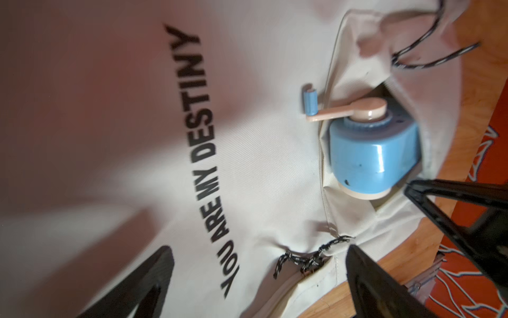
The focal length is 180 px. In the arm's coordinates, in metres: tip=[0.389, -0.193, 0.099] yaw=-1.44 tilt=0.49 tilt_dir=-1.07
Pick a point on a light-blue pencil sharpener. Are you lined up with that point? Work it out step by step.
Light-blue pencil sharpener: pixel (374, 149)
Going straight down, the gripper lands at: (228, 206)
Error right in the picture: about 0.099 m
Error up in the picture: about 0.040 m
Picture right, in the arm's axes = (cos(yaw), sin(yaw)) = (cos(-1.44), sin(-1.44)) = (0.130, -0.991)
Picture up, in the arm's axes = (-sin(yaw), cos(yaw)) = (0.991, 0.130)
Move = error right * picture right + error up * picture up = 0.099 * (0.130, -0.991) + 0.040 * (0.991, 0.130) = (0.053, -0.093) m
New position = tip + move = (0.389, -0.193) + (0.053, -0.093) = (0.442, -0.286) m
Distance to move = sqrt(0.053^2 + (-0.093)^2) = 0.107 m
Lined up (within 0.02 m)? 0.107 >= 0.02, so no
